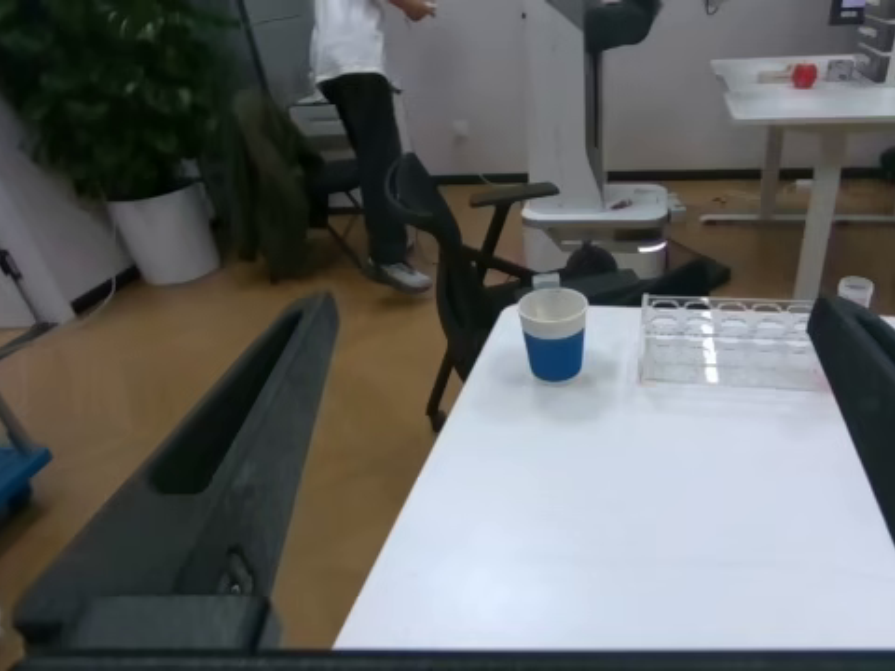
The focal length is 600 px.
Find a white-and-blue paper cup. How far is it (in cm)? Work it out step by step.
Pixel: (550, 306)
Endpoints: (553, 289), (553, 381)
Apparent size = 381 - 289 = 92 px
True size ≈ 10.4 cm
Depth = focal length × true size / apparent size = 600 × 10.4 / 92 = 67.8 cm
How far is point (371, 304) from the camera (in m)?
2.466
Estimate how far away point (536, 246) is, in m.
2.382
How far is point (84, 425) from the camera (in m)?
1.894
